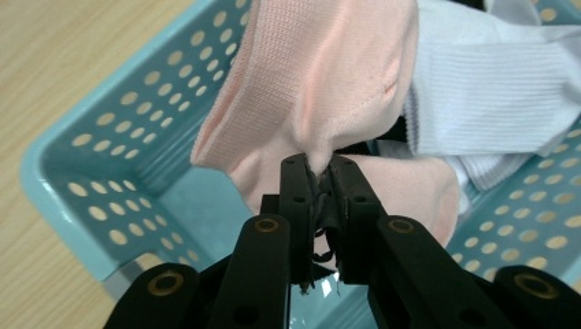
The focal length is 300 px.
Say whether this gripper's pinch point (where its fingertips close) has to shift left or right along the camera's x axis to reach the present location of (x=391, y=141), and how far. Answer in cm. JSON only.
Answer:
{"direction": "right", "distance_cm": 5.6}

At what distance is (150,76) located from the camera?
14.5 cm

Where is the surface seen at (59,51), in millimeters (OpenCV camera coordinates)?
(-168, -83, 215)

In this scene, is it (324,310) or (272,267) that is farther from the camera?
(324,310)

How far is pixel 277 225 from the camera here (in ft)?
0.240

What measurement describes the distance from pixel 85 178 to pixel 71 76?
0.108 m

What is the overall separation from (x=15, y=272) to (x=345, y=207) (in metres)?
0.247

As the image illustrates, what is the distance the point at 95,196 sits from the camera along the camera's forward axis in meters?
0.150

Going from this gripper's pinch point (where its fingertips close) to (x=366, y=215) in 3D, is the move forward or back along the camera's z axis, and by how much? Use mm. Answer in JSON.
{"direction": "back", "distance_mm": 34}

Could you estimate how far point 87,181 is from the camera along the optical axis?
0.153 metres

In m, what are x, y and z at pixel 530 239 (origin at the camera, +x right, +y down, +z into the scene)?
(0.132, 0.041, 0.162)

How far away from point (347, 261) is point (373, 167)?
75mm

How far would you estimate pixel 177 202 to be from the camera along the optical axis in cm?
20.9

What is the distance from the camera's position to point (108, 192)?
0.163 meters

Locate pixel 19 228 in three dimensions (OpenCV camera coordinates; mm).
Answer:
(-189, 44, 206)

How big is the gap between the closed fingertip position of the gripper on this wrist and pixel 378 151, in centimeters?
10.1

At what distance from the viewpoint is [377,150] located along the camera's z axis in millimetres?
199

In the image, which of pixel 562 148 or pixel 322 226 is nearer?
pixel 322 226

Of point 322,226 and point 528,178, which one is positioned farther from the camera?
point 528,178

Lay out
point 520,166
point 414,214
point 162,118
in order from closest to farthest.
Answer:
point 414,214 < point 162,118 < point 520,166

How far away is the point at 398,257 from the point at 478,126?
171 millimetres

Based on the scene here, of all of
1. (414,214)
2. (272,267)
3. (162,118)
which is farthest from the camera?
(162,118)

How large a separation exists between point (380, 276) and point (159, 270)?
0.053m

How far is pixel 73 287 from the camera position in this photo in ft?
0.674

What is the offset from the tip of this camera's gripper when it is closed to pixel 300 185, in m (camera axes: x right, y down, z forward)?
(-0.006, -0.001, -0.023)

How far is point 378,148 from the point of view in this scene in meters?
0.198

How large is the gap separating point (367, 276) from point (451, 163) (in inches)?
6.28
